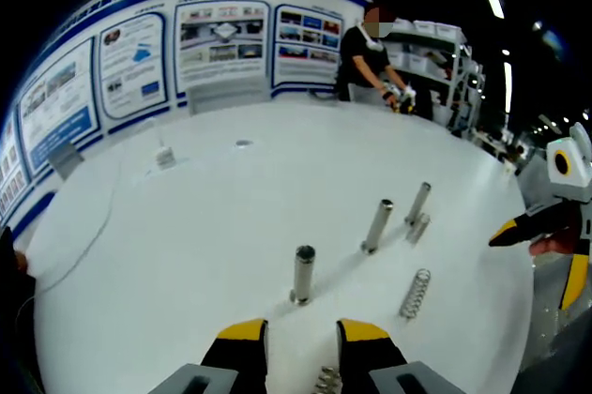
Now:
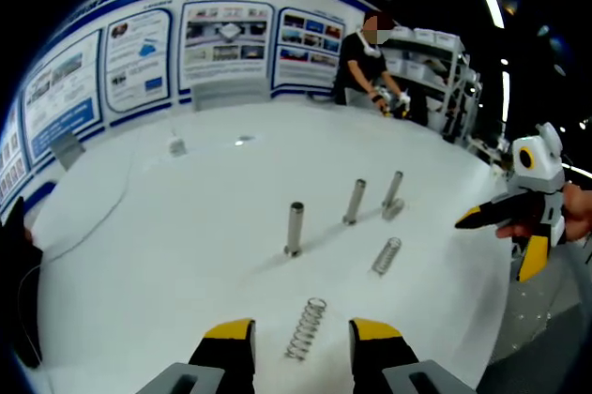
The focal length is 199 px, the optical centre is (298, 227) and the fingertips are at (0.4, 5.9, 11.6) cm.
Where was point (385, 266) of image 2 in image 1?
[414, 309]
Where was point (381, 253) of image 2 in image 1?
[409, 292]
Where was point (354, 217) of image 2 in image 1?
[375, 244]
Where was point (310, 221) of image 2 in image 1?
[321, 257]
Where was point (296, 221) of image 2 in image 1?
[304, 272]
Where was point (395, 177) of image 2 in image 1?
[421, 190]
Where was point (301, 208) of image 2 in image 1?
[310, 257]
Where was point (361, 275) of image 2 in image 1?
[387, 320]
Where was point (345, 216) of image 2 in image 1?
[364, 242]
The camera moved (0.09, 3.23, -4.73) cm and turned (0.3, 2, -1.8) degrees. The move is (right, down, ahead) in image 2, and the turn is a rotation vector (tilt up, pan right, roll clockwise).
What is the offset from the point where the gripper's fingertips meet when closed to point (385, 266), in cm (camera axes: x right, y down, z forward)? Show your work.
Match in image 1: (414, 309)
Lens distortion: too large to triangulate
Depth by eye: about 18.5 cm
Right of the camera: about 8.7 cm
Down from the camera: about 4.0 cm
From the fingertips = (right, down, depth) - fingertips = (8.7, 4.0, 18.5) - (0.4, 5.9, 11.6) = (8.3, -1.9, 6.9) cm
Between the fingers? no
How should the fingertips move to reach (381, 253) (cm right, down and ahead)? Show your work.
Match in image 1: (409, 292)
Lens distortion: too large to triangulate
Depth by eye: about 19.7 cm
Right of the camera: about 8.7 cm
Down from the camera: about 2.8 cm
From the fingertips = (right, down, depth) - fingertips = (8.7, 2.8, 19.7) - (0.4, 5.9, 11.6) = (8.3, -3.1, 8.1) cm
Between the fingers? no
